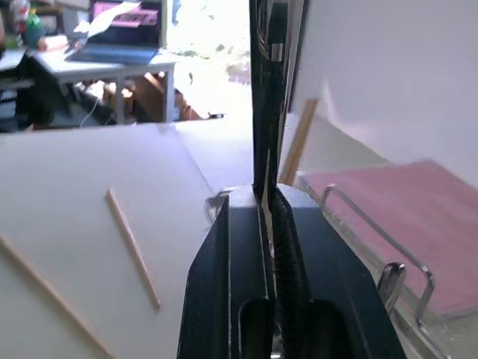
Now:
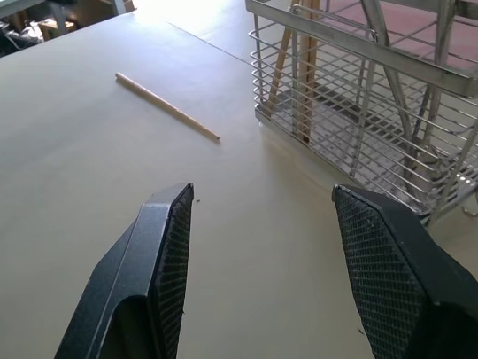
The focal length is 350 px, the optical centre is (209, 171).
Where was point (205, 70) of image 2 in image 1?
[190, 215]
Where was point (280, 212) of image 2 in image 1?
out of view
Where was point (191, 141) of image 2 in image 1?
[134, 300]
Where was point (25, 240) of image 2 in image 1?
out of view
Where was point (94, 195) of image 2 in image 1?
[11, 331]
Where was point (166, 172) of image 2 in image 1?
[91, 331]
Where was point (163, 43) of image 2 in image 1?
[169, 169]
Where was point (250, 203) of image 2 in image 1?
out of view
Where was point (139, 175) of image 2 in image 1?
[64, 324]
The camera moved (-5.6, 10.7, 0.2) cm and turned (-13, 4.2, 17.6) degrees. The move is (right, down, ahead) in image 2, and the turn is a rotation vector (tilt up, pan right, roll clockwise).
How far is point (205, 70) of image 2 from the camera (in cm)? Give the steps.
Same point in image 1: (190, 215)
Lens distortion: small
Corrected for the turn = (190, 215) rotated by (13, -4.2, -17.6) degrees = (167, 144)
Shift in y = 144 − 70 = 74 px
Pixels from centre = 144 − 171 = -27 px
Depth = (focal length × move down − pixels from centre × move ahead) / shift = (350 × 10.7 − (-27) × 0.2) / 74 = (3745 − (-5.4)) / 74 = 3750.4 / 74 = 50.7 cm
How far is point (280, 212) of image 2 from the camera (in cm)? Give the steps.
Same point in image 1: out of view, so can't triangulate
Depth by eye ≈ 29.6 cm
